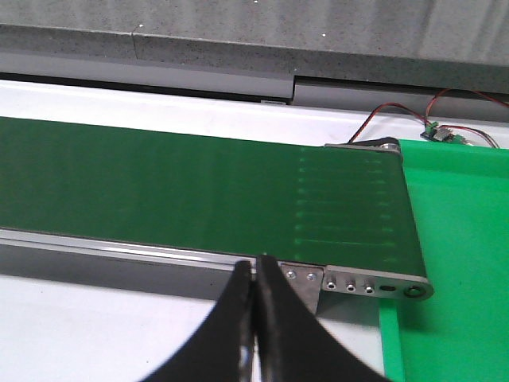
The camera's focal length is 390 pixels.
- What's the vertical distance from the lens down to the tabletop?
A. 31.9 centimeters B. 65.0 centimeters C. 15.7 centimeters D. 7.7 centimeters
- A
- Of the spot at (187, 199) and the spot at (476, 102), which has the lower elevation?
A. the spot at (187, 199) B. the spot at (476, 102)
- B
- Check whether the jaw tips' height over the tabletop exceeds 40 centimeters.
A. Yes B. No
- B
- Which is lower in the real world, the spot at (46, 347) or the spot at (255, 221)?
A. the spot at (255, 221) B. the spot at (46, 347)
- B
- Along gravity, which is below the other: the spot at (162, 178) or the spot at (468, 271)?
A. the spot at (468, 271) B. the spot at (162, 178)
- A
